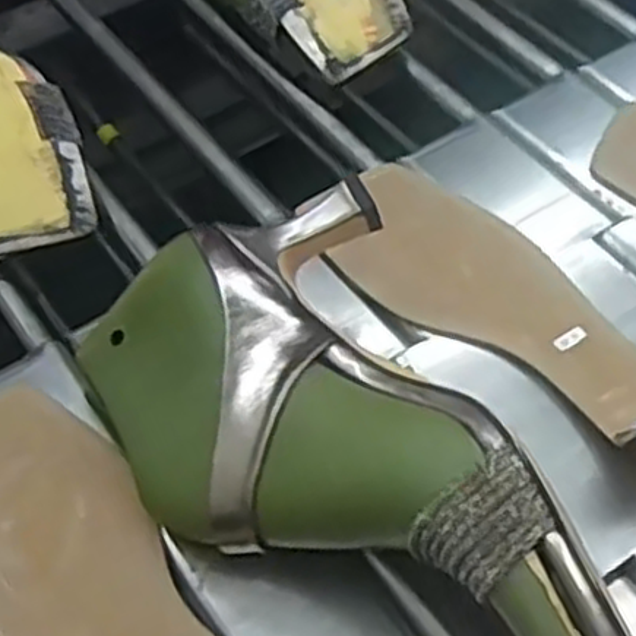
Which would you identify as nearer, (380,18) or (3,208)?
(3,208)

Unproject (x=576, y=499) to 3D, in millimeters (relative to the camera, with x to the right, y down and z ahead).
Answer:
(106, 74, 415)

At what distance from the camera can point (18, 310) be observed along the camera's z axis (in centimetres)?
45.7

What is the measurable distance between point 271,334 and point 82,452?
10.2 cm

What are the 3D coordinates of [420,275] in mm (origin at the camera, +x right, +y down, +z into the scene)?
(47, -19, 466)

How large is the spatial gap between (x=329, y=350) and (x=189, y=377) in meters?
0.054

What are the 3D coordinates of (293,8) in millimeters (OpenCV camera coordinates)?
(-14, -166, 542)

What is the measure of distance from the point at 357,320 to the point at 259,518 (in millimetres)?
132

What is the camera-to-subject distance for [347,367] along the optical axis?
14.53 inches

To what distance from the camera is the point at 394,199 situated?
485mm

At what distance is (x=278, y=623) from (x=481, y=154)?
0.895ft

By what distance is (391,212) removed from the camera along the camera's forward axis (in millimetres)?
481

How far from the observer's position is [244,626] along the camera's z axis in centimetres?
37.0

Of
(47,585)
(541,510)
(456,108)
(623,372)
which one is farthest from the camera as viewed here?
(456,108)

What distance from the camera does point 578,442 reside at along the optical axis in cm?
42.5

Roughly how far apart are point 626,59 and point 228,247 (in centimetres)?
30.2

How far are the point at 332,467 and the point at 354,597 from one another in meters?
0.060

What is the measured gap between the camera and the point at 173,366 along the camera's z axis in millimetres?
385

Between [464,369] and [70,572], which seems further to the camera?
[464,369]

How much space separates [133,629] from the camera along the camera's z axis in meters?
0.359

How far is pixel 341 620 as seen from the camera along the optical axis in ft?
1.220

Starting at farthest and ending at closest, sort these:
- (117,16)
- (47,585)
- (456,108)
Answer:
(117,16)
(456,108)
(47,585)

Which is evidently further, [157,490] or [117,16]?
[117,16]
